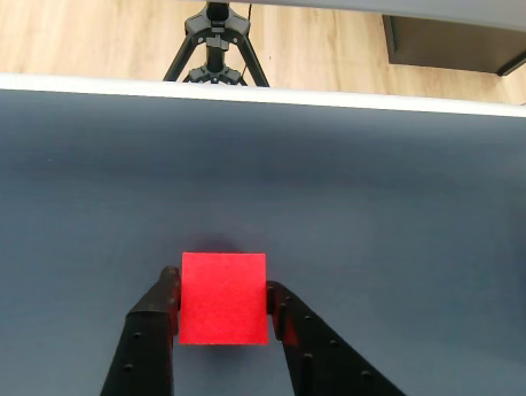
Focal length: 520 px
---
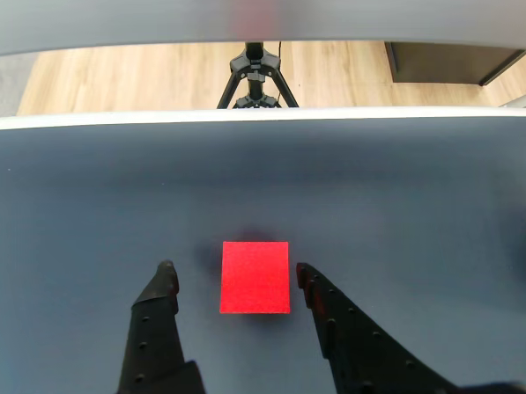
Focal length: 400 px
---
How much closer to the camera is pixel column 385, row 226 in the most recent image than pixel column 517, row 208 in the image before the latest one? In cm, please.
4.2 cm.
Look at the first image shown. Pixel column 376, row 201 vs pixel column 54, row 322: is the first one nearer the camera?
No.
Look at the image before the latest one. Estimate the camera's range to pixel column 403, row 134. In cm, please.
23.5 cm.
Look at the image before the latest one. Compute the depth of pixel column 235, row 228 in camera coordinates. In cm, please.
20.7 cm.
